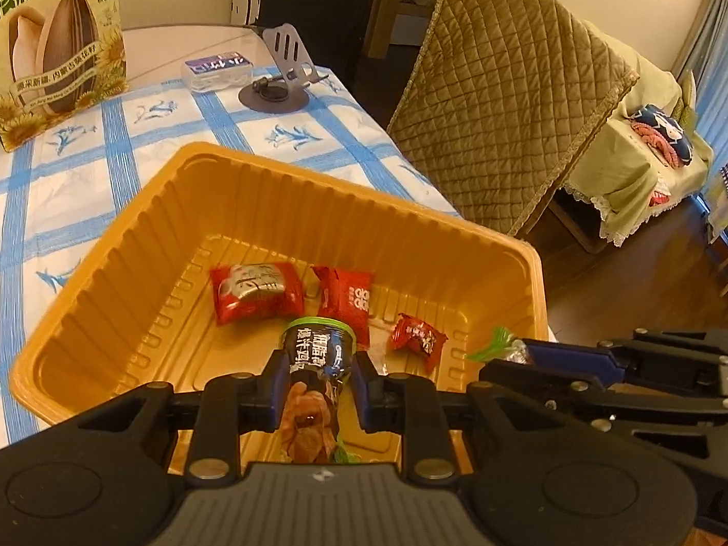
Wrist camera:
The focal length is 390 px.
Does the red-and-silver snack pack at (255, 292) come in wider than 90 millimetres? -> no
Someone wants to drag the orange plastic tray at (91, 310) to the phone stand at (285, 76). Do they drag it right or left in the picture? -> right
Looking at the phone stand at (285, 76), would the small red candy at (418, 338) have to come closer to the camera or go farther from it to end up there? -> farther
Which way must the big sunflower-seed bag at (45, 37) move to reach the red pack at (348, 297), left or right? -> right
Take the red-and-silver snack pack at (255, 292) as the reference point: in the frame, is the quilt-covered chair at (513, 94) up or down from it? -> up
